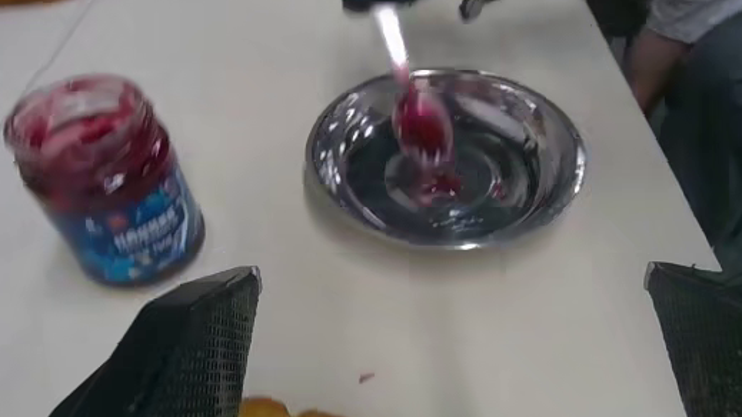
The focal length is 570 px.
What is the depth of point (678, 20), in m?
0.908
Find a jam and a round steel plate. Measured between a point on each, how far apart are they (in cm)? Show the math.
Jam: at (86, 137), depth ≈ 21.7 cm
Round steel plate: at (521, 159), depth ≈ 30.7 cm
Difference in the image plane ≈ 18.4 cm
Depth difference = 30.7 - 21.7 = 9.0 cm
Total distance = sqrt(difference in the image plane^2 + depth difference^2) = sqrt(18.4^2 + 9.0^2) = 20.5 cm
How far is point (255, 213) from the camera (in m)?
0.293
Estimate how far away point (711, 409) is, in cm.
8.1
